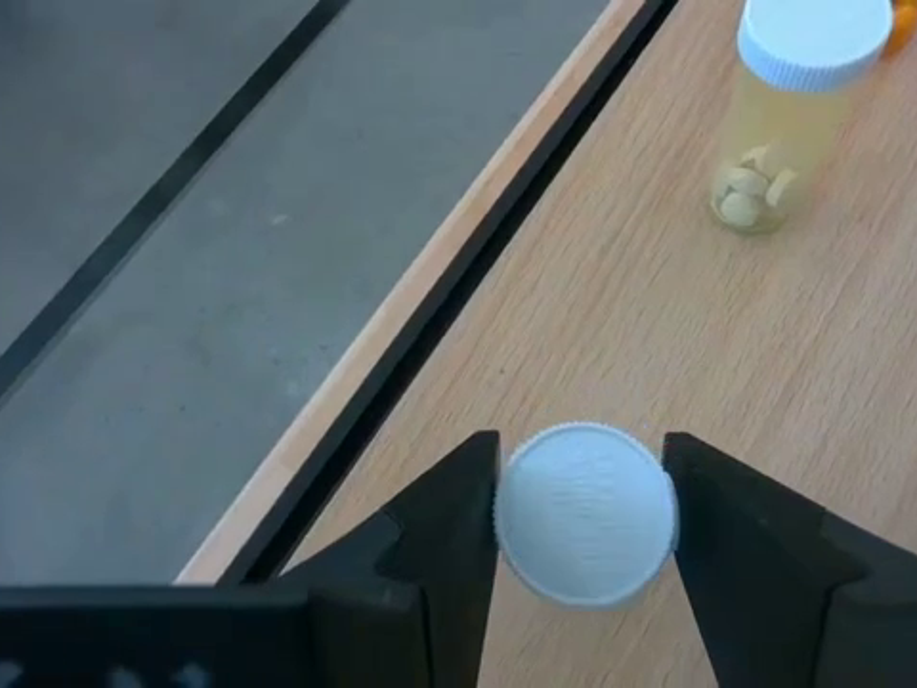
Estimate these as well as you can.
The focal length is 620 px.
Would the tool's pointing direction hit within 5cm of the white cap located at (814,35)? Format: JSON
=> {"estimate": false}
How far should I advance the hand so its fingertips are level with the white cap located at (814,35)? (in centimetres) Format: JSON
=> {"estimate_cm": 2.8}
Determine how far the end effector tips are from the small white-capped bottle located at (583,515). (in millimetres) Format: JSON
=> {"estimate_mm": 23}
